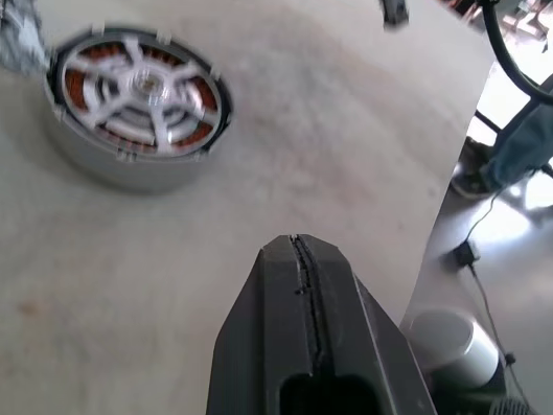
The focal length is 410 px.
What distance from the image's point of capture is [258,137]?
262mm

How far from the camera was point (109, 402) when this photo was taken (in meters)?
0.15

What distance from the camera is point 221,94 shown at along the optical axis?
0.23 m

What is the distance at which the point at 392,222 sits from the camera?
0.28 meters

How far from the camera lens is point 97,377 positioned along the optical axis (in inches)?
5.91

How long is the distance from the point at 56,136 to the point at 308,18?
27.4cm

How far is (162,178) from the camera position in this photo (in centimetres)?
20.5

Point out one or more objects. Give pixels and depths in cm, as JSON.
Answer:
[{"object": "motor housing", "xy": [137, 101], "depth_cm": 20.4}]

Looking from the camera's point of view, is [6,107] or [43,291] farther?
[6,107]

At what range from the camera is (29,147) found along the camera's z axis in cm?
18.5

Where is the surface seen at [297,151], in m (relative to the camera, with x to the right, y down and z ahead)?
(0.013, -0.037, 0.273)

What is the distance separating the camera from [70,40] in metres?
0.20

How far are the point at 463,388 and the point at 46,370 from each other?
37.4cm

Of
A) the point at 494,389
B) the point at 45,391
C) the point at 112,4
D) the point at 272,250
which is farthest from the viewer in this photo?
the point at 494,389

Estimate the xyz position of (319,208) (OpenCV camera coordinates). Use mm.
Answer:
(26, 1, 254)

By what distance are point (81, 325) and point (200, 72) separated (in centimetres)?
15.2

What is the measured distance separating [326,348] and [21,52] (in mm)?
184

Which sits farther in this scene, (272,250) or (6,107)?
(6,107)
